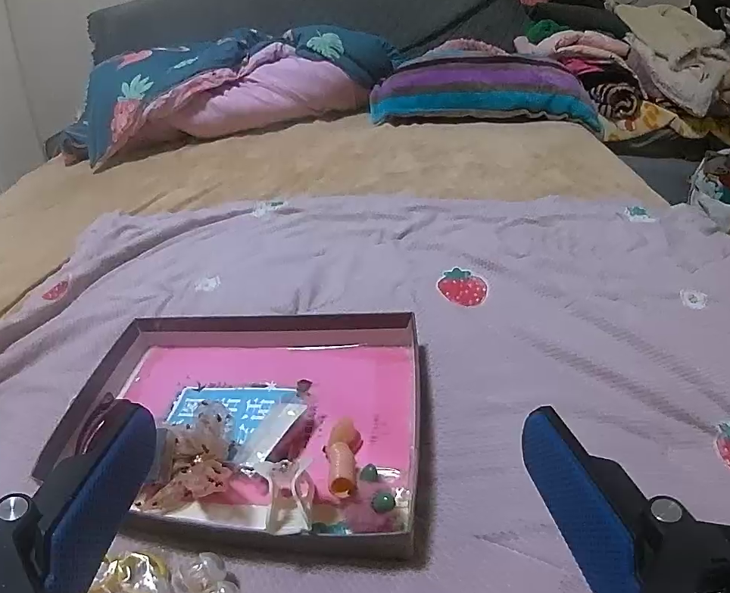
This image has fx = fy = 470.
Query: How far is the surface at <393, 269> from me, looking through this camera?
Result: The camera is 21.9 inches from the surface at <393, 269>.
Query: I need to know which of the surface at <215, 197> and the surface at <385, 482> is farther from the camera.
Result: The surface at <215, 197>, I'd say.
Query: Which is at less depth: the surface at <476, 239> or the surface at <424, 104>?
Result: It looks like the surface at <476, 239> is nearer.
